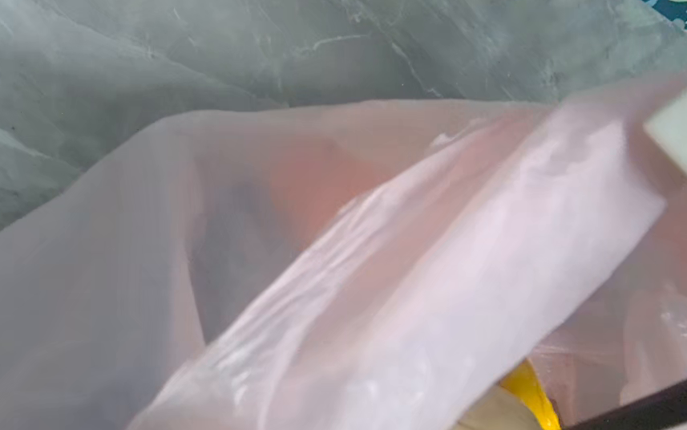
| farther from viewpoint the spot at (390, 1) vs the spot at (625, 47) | the spot at (625, 47) |
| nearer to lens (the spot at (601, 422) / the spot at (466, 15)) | the spot at (601, 422) |
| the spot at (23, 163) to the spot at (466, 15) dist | 28.8 cm |
